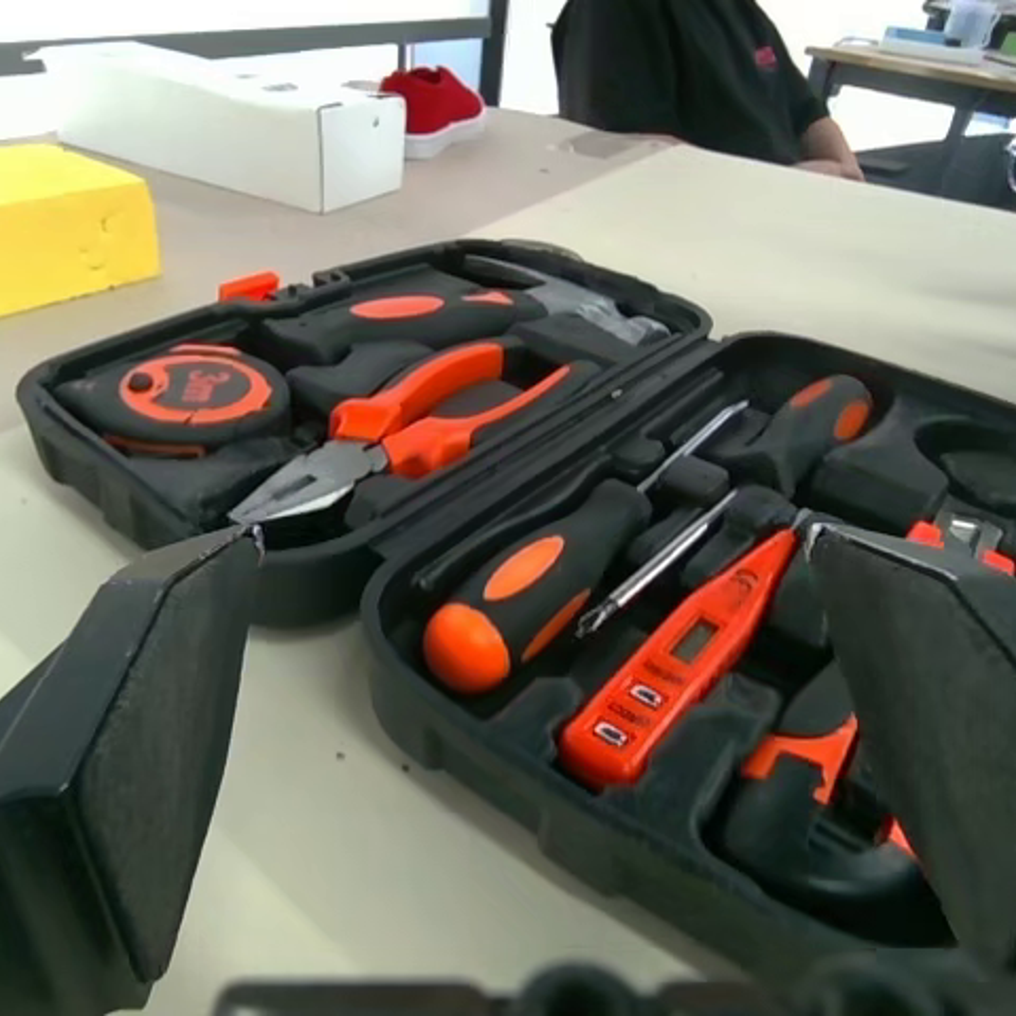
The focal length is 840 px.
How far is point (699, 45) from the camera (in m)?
1.074
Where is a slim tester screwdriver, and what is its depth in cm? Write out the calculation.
Pixel: (676, 659)
Opposite edges: (657, 628), (715, 681)
Apparent span = sqrt((715 - 657)^2 + (681 - 628)^2) = 79 px
Real span: about 1.8 cm
Distance = focal length * real span / apparent span = 840 * 1.8 / 79 = 19.1 cm
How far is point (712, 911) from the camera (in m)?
0.140
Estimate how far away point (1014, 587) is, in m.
0.076
